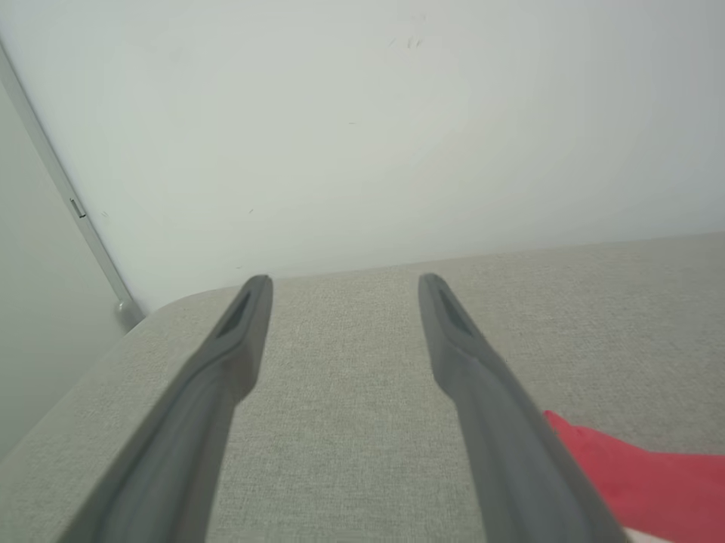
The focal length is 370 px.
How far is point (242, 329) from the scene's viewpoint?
0.085m

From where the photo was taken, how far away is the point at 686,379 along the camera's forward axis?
23.5 centimetres

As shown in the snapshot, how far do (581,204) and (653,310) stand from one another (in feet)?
1.107

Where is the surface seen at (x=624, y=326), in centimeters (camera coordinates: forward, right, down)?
(28.9, 20.6, 4.3)

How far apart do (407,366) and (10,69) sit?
82.5cm

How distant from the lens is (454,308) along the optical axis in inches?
3.52

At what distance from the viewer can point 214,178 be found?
65.3cm

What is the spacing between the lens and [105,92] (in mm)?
604

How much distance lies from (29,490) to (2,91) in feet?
2.170

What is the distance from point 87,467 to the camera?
0.894ft

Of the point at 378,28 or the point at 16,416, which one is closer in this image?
the point at 378,28

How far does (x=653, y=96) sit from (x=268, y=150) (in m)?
0.579

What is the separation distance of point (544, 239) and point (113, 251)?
841 mm

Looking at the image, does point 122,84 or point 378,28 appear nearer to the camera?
point 378,28

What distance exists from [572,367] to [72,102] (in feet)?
2.724

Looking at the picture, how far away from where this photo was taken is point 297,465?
0.782 feet

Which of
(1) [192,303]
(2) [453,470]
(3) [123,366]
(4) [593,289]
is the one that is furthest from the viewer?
(1) [192,303]

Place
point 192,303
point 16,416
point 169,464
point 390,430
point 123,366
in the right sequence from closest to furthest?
point 169,464 < point 390,430 < point 123,366 < point 192,303 < point 16,416

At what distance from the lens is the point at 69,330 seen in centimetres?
68.2

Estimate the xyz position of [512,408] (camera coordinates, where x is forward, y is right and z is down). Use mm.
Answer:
(63, 25, 23)

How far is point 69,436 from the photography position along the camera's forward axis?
0.308m

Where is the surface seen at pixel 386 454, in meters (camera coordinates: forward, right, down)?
(0.233, 0.015, 0.113)

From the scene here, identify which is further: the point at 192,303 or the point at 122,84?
the point at 122,84
